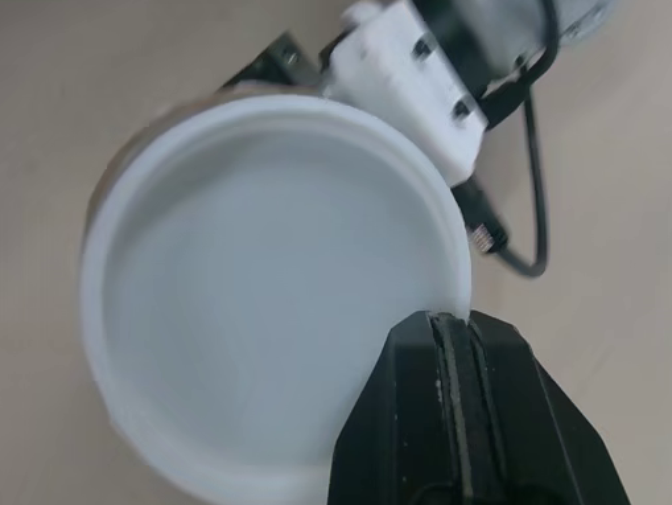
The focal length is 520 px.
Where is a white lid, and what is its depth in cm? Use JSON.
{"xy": [263, 242], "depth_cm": 9.5}
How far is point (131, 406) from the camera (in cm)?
8.5
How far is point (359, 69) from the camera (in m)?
0.147
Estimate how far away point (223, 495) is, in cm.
8.9
